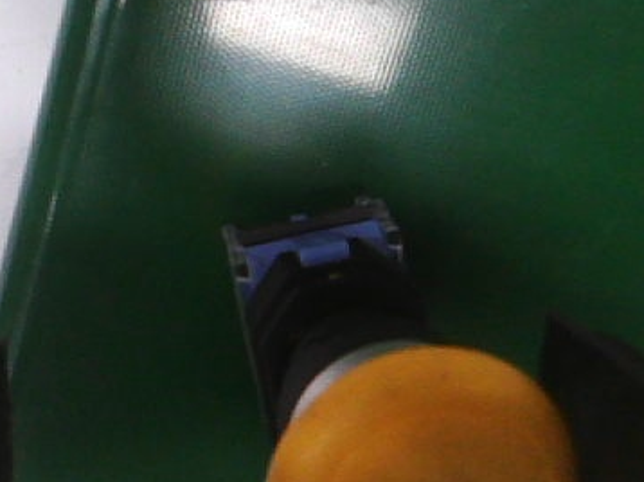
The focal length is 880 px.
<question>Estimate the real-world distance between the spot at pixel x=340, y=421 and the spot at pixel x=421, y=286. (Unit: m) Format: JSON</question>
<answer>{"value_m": 0.079}</answer>
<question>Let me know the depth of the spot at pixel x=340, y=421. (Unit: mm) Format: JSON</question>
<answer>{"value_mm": 103}</answer>
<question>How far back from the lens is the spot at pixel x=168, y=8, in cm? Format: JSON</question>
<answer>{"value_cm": 15.4}</answer>
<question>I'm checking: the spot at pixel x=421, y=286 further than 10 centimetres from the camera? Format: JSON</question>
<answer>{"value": true}</answer>
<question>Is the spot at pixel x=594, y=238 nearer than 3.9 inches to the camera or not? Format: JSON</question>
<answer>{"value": false}</answer>
